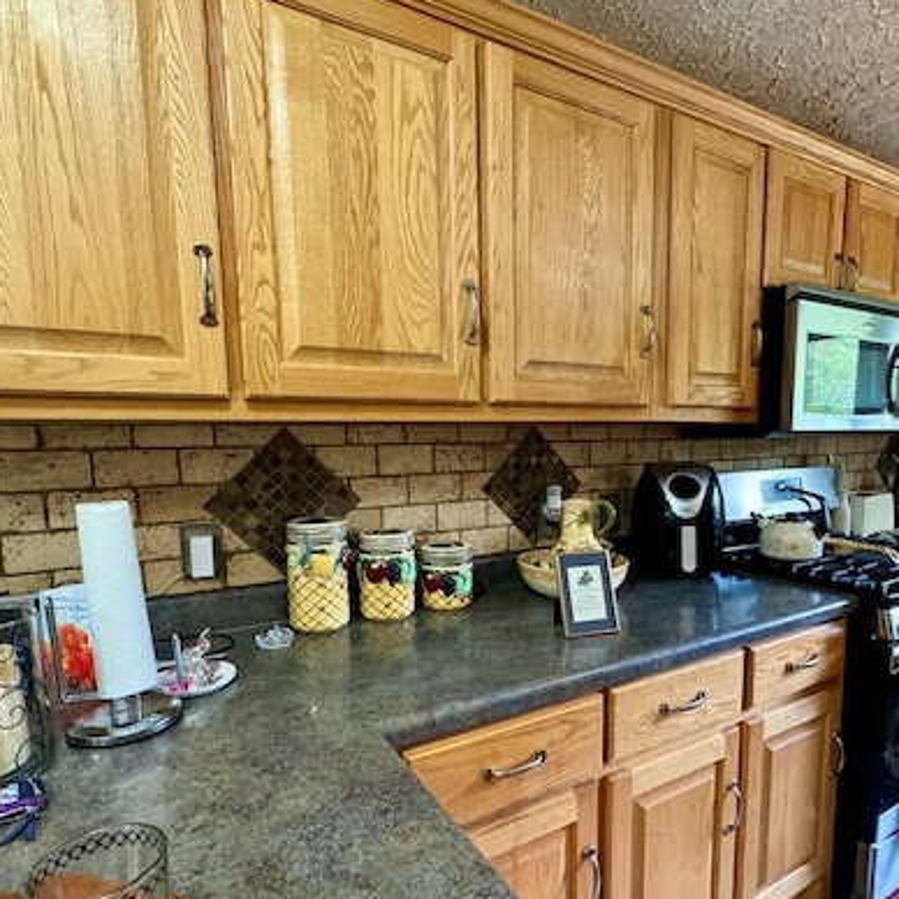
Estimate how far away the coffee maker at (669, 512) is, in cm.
177.3
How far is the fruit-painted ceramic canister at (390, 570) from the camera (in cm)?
141.6
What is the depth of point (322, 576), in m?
1.34
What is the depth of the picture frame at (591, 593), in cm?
132.5
